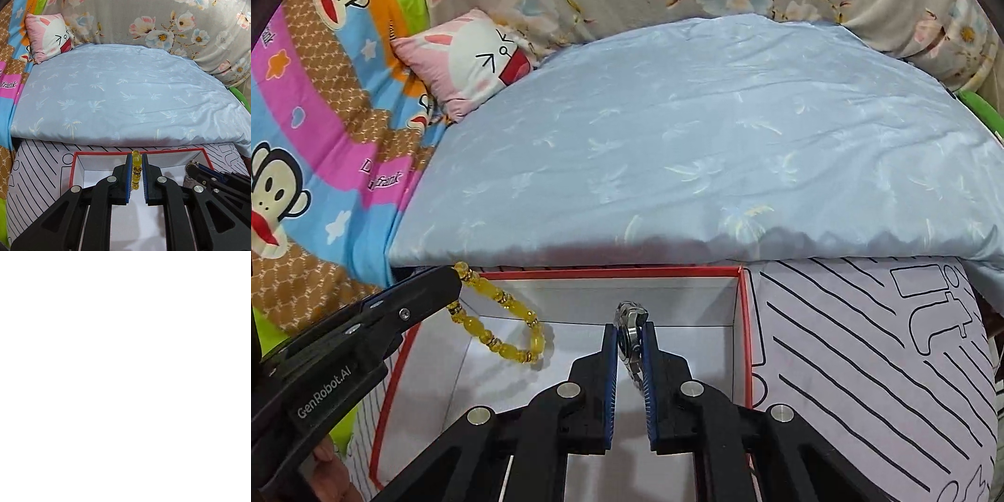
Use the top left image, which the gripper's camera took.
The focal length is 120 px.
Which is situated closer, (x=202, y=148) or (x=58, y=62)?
(x=202, y=148)

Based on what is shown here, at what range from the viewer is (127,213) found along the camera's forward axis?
15.6 cm

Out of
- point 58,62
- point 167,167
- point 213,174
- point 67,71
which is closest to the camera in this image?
point 213,174

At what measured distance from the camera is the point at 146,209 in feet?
0.535

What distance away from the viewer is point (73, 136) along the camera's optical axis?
21.4 cm

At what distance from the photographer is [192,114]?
12.16 inches

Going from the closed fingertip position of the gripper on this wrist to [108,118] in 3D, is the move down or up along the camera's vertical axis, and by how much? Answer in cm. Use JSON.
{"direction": "up", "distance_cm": 5.1}

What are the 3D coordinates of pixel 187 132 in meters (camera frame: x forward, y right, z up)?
(0.253, 0.146, -0.017)

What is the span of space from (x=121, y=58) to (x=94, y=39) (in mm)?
373

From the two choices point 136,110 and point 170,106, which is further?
point 170,106

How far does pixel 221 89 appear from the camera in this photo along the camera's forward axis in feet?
2.095

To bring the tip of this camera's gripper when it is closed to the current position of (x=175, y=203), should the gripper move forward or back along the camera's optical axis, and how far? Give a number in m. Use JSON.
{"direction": "back", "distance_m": 0.079}

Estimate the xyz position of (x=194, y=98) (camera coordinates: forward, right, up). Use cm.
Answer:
(39.0, 26.2, 10.4)

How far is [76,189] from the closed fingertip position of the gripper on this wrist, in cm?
7.9

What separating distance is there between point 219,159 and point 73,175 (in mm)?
348

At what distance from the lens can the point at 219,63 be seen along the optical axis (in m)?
0.695

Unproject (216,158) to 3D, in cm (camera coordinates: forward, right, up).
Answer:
(24.5, 24.8, -9.2)

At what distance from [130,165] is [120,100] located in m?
0.232

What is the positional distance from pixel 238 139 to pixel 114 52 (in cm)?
80.3

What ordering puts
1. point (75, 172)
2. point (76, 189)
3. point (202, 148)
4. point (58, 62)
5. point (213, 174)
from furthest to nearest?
point (58, 62) > point (202, 148) > point (75, 172) > point (213, 174) > point (76, 189)

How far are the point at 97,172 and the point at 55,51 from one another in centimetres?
71.5

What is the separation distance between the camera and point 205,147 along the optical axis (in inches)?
10.56

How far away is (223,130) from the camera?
29.0 centimetres

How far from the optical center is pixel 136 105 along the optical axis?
298mm

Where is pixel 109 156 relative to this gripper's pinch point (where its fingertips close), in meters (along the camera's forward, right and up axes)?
(0.042, -0.037, -0.011)

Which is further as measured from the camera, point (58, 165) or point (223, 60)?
point (223, 60)

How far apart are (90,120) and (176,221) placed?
0.761 feet
